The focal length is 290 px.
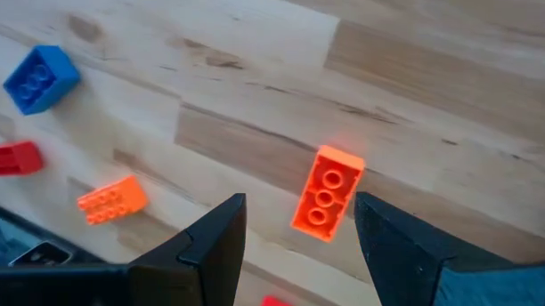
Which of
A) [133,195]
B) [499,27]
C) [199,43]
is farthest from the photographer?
[133,195]

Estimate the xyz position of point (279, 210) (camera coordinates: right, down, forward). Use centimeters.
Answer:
(0.6, 4.9, 24.7)

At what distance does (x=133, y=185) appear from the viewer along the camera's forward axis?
0.917 feet

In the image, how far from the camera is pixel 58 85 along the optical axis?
24.9cm

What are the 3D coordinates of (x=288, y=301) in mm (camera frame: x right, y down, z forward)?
(15, 143, 276)

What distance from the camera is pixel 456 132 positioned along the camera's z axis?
7.41 inches

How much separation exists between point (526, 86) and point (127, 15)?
0.926 feet

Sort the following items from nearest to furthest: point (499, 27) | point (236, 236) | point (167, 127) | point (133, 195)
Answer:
point (236, 236) → point (499, 27) → point (167, 127) → point (133, 195)

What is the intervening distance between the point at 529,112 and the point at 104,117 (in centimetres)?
32.9

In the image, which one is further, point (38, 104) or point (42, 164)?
point (42, 164)

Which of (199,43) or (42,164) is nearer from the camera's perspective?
(199,43)

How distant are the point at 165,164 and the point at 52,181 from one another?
0.156 meters

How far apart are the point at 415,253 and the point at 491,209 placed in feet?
0.581

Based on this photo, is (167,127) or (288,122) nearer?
(288,122)

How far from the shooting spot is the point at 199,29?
217mm

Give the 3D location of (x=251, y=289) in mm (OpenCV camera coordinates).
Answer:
(-21, 136, 287)

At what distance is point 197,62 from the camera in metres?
0.226

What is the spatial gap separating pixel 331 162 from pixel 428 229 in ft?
0.405

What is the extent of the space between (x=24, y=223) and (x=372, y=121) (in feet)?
1.396

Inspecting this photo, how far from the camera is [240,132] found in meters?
0.234

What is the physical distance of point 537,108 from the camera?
0.171 meters

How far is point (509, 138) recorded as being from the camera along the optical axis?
7.09 inches

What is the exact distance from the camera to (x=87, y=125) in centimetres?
28.0
